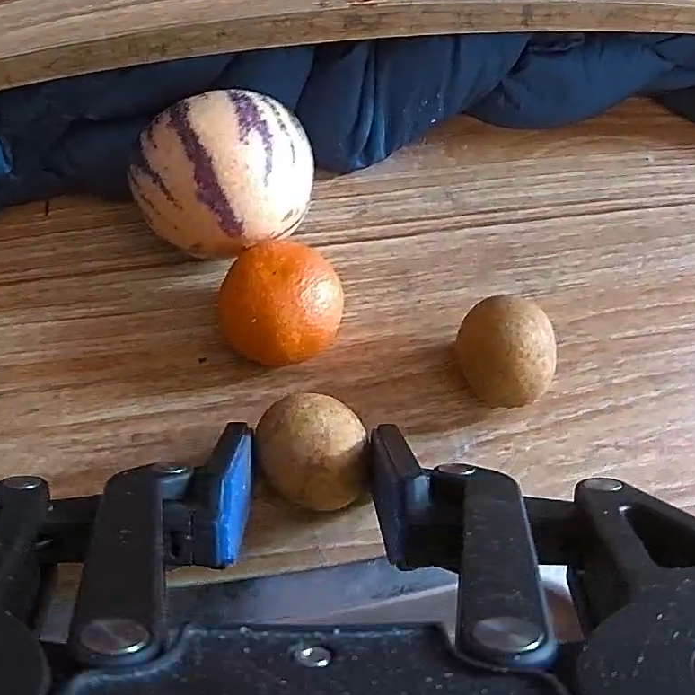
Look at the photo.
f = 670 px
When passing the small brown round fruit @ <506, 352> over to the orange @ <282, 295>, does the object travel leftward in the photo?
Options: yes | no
yes
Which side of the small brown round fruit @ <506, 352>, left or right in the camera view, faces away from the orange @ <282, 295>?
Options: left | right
right
